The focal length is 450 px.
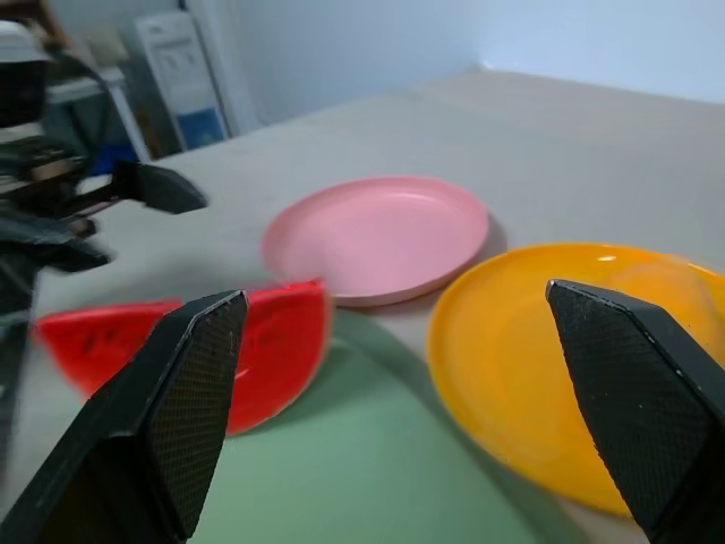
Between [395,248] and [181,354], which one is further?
[395,248]

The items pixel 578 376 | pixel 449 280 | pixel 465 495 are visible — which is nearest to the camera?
pixel 578 376

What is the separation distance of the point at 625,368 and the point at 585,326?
1.4cm

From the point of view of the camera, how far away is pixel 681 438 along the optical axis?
0.062 m

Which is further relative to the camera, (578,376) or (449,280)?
(449,280)

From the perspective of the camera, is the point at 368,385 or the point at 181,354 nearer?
the point at 181,354

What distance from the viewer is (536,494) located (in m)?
0.193

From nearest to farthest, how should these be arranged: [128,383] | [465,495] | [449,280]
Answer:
[128,383] < [465,495] < [449,280]

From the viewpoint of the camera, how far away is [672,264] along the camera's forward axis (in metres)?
0.286

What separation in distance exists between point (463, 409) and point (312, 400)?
0.281 feet

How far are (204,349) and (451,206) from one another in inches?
14.28

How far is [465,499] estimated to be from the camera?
19.6 cm

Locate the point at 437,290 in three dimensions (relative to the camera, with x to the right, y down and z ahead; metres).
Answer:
(0.058, 0.014, 0.319)

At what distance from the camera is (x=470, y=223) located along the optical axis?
0.377 m

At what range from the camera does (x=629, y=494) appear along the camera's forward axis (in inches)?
2.87

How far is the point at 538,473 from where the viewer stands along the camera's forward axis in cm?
19.2

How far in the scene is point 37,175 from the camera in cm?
24.2

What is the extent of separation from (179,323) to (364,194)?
401 mm

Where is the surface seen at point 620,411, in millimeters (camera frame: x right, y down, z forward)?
(45, 24, 75)

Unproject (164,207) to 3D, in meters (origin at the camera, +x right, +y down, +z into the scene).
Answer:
(-0.122, -0.041, 0.284)

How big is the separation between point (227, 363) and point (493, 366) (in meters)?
0.199

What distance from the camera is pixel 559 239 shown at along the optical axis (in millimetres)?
350
